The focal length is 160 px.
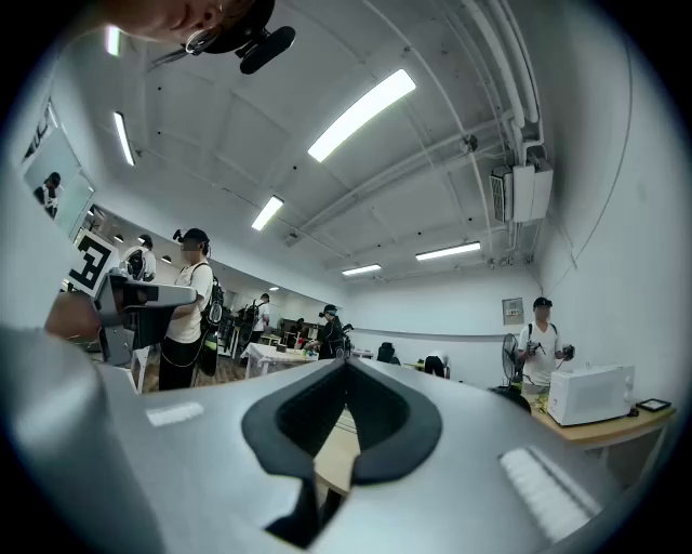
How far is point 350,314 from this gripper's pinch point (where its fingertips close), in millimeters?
5981

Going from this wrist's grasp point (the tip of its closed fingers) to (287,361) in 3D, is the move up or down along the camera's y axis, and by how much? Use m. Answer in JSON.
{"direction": "down", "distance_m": 1.020}

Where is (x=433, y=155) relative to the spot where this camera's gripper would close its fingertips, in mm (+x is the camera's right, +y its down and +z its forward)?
(1197, -1710, 1660)

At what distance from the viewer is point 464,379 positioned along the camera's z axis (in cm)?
287.1

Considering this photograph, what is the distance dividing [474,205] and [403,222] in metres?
1.379

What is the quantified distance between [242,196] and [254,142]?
5.056 feet

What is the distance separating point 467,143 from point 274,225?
4279 mm

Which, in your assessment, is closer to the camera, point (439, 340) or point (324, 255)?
point (439, 340)

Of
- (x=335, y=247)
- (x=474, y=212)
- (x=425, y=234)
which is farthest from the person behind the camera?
(x=335, y=247)

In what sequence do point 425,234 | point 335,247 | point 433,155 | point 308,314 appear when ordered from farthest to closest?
point 308,314 > point 335,247 > point 425,234 > point 433,155

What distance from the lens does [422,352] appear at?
3.825 m

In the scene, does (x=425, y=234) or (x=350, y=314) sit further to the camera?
(x=350, y=314)

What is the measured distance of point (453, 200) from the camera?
2361mm

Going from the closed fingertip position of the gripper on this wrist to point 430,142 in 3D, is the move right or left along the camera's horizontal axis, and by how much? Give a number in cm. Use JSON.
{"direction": "right", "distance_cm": 112.3}

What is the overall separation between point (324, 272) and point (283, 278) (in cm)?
155.2

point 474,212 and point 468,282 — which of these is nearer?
point 474,212

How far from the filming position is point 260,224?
9.237 ft

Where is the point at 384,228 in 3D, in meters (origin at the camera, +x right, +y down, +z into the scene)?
(0.853, -1.055, 3.493)

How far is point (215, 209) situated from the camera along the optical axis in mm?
3279

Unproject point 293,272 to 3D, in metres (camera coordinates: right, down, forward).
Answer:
(-1.597, -0.122, 4.802)

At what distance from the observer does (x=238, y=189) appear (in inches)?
117.30

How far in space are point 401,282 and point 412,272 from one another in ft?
1.794

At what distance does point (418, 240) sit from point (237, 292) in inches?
316.40

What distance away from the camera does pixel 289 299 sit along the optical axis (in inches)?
304.68

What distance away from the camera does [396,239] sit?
12.100ft

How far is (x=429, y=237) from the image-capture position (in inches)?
133.14

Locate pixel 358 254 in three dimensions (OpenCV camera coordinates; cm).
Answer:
(35.8, -62.2, 468.9)
